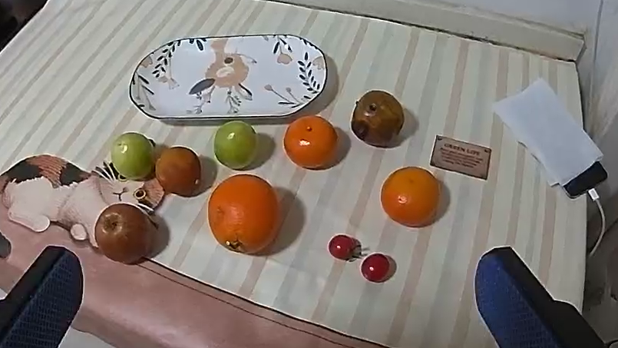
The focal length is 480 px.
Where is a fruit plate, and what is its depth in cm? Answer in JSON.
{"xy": [249, 76], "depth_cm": 67.0}
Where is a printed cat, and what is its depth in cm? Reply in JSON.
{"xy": [44, 190], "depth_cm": 58.0}
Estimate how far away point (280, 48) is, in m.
0.691
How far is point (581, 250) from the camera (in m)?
0.453
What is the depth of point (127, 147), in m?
0.549
